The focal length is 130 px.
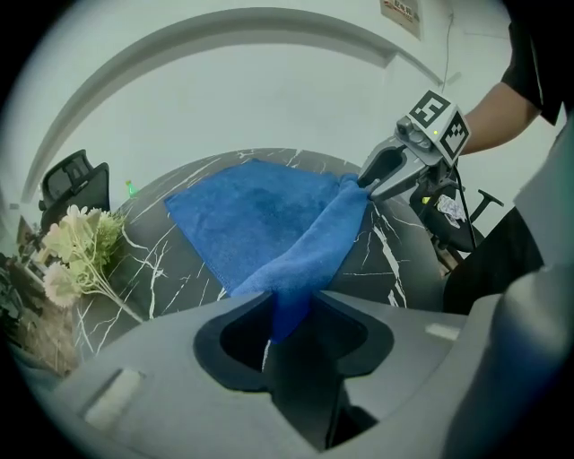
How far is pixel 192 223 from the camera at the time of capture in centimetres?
19.0

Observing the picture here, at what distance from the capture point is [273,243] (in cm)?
16.3

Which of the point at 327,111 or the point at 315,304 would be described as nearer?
the point at 315,304

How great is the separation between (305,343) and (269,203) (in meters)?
0.20

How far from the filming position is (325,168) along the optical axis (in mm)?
351

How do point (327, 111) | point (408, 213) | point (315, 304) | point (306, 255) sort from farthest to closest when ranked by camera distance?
point (327, 111) → point (408, 213) → point (306, 255) → point (315, 304)

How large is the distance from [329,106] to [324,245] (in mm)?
1041

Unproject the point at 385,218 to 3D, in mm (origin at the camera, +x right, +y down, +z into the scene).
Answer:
(161, -14, 201)

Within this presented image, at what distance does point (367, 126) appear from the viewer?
844mm

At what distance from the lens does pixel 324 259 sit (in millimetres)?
127

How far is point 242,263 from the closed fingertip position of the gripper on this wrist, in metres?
0.07

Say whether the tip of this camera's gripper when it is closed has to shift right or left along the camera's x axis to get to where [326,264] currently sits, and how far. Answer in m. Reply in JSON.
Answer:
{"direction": "right", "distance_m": 0.029}

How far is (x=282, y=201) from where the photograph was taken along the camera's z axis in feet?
0.75

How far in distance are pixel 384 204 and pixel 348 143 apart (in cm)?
97.4

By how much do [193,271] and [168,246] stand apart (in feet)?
0.25

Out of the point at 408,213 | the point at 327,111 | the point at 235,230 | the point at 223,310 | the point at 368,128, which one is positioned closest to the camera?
the point at 223,310

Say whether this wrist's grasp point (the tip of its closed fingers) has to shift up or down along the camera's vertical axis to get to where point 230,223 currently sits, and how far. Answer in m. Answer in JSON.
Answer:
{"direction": "up", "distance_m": 0.058}

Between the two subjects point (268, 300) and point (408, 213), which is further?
point (408, 213)

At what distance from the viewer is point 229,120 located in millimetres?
661

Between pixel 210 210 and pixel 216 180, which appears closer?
pixel 210 210

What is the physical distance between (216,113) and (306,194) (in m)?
0.86

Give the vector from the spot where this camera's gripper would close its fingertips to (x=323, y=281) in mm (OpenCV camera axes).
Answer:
(24, -1, 12)

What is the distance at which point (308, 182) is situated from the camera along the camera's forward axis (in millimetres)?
282

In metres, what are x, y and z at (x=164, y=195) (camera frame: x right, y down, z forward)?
(-0.325, -0.080, 0.274)

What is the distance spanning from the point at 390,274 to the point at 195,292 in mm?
216

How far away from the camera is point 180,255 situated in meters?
0.15

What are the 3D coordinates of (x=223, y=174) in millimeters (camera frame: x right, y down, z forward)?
(-179, -142, 334)
